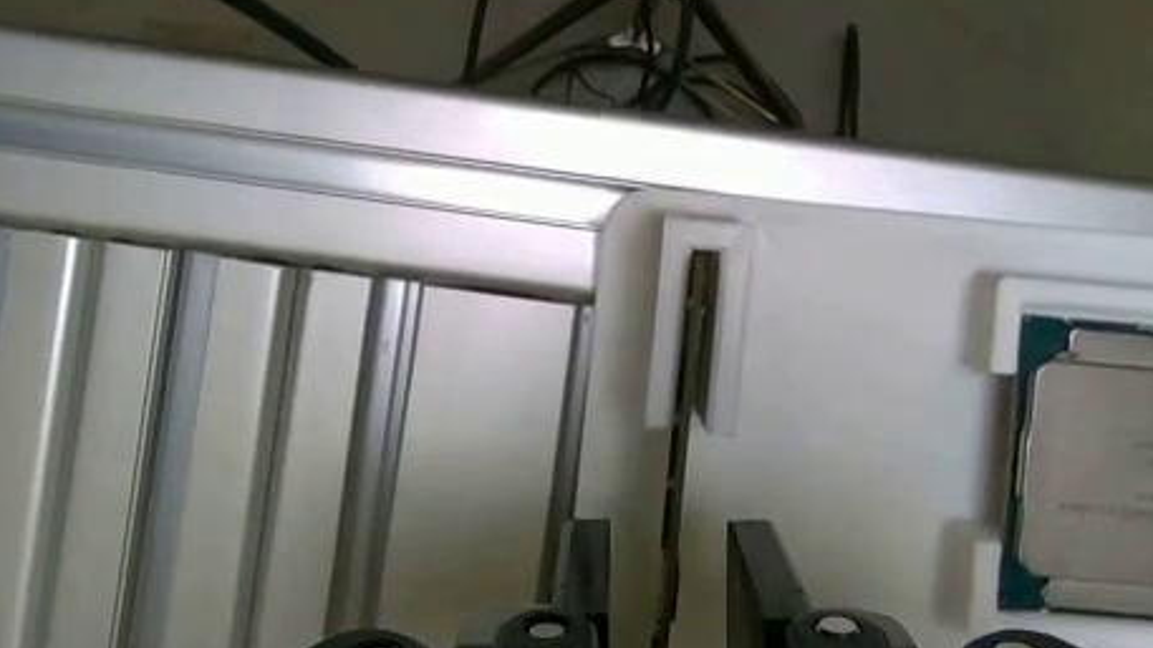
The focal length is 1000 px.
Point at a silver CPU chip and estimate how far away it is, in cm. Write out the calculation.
Location: (1141, 460)
Opposite edges: (1128, 586), (1151, 368)
Span in the image = √((1151 - 1128)² + (586 - 368)²) = 219 px
Physical span ≈ 3.9 cm
Depth = focal length × physical span / span in the image = 1000 × 3.9 / 219 = 17.8 cm
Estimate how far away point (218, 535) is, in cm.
19.1
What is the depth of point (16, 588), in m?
0.189
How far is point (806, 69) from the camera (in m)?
1.054
